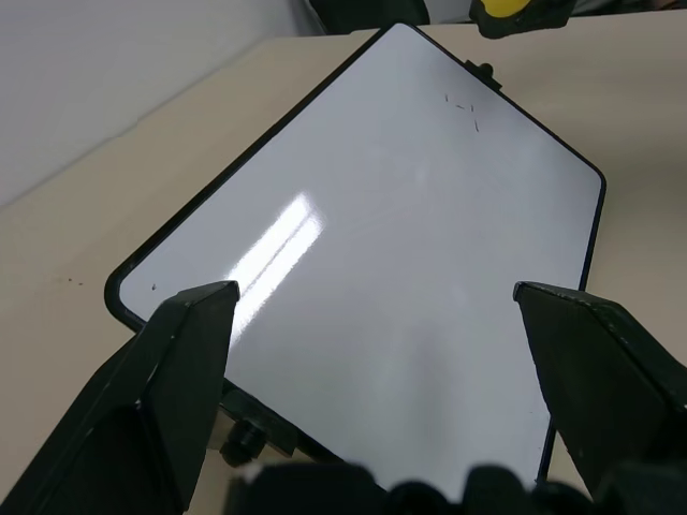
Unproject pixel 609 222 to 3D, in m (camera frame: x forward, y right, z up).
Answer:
(0.290, 0.184, 0.026)

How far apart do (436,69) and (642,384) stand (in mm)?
276

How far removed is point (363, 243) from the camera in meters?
0.206

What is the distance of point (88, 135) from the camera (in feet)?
1.692

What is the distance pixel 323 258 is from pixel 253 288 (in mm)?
36

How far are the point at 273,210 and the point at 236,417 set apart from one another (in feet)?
0.309

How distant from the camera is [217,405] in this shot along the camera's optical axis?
88 millimetres

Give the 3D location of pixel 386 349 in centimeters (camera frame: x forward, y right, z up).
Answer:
(18.4, 1.9, -3.9)

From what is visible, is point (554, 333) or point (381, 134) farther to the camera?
point (381, 134)

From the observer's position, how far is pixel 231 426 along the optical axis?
6.09 inches

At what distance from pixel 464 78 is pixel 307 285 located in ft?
0.686

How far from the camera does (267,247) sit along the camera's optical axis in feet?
0.612

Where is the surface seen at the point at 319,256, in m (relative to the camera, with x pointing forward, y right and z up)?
(0.194, -0.011, 0.002)

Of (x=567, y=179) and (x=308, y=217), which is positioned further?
(x=567, y=179)

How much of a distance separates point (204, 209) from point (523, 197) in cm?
19.2

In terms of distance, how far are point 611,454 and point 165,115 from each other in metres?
0.629

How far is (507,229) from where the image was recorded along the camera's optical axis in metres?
0.246

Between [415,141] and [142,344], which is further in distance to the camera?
[415,141]

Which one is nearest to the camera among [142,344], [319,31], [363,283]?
[142,344]

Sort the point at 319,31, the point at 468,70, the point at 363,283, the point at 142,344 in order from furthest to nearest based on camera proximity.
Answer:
the point at 319,31, the point at 468,70, the point at 363,283, the point at 142,344

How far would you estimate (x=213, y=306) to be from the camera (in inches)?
3.42

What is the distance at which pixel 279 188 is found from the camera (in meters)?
0.204

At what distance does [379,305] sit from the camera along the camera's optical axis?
0.633ft
